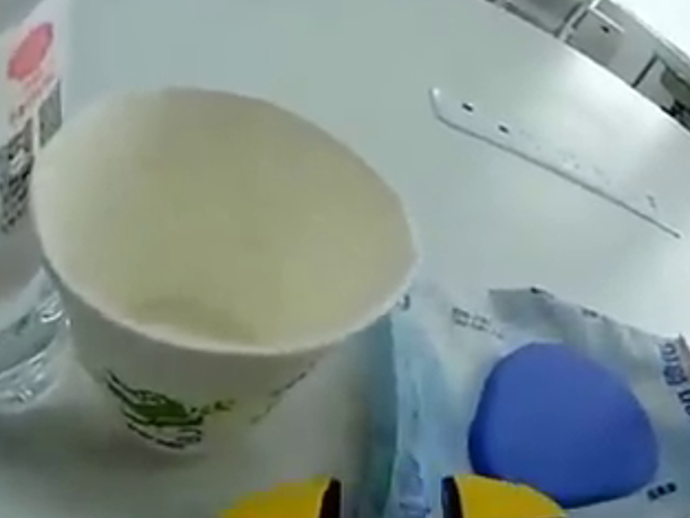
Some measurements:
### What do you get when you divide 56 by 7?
Eight

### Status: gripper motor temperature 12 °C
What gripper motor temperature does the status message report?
The reported gripper motor temperature is 12 °C.

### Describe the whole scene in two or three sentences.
A white paper cup with a green printed design stands on a pale tabletop, next to a clear container with a printed label. To the right are a soft blue-and-white package with a rounded blue patch and, farther back, a clear ruler-like strip. Two yellow gripper tips show at the bottom edge.

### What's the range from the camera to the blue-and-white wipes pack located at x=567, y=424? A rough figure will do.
16 centimeters, roughly.

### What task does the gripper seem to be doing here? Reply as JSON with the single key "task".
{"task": "reaching toward items on a tabletop, possibly to pick one up"}

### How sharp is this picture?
Rather soft and blurry

